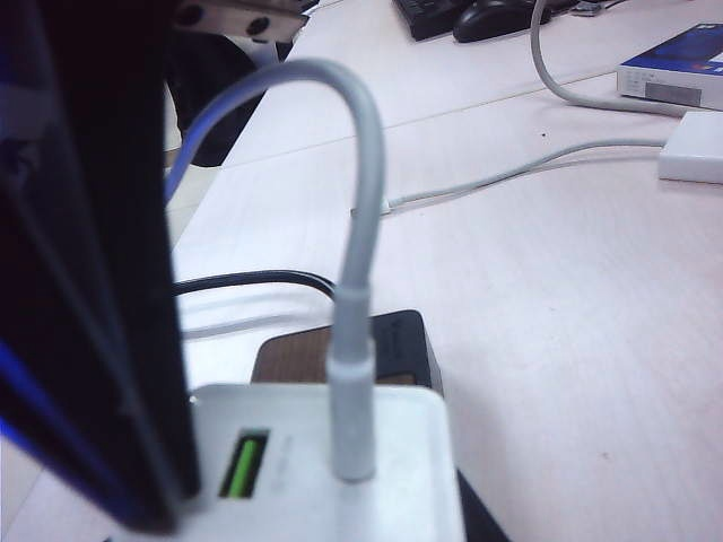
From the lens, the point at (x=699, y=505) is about 15.4cm away.
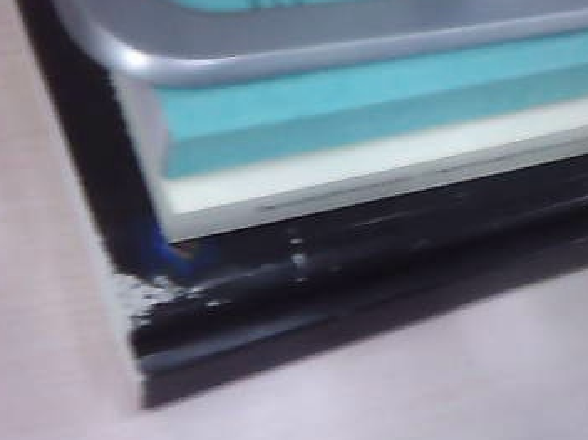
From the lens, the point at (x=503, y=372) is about 30.0cm away.
